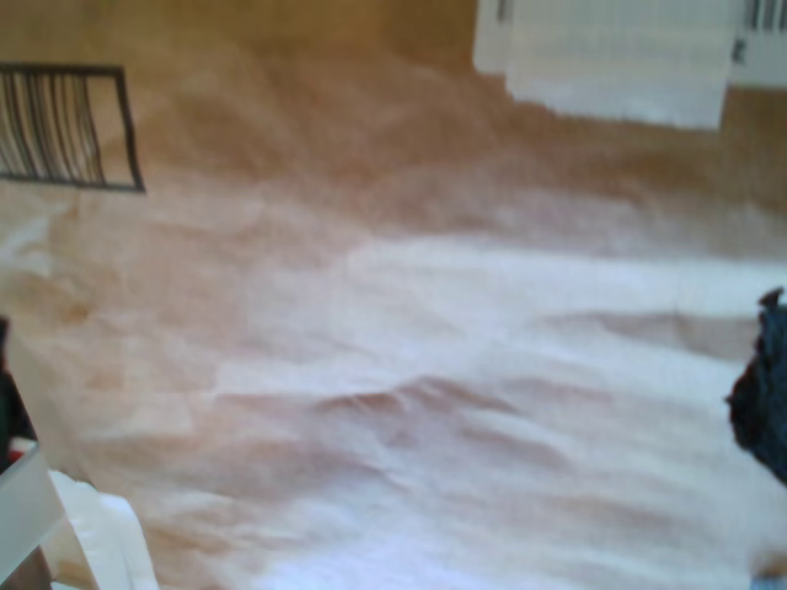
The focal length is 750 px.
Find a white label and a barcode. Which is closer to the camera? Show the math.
White label: at (615, 54), depth ≈ 17.6 cm
Barcode: at (62, 128), depth ≈ 22.8 cm
Depths: 17.6 < 22.8
Answer: white label
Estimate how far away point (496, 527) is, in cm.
29.7
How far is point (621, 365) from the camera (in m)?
0.232
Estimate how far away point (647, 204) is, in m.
0.187
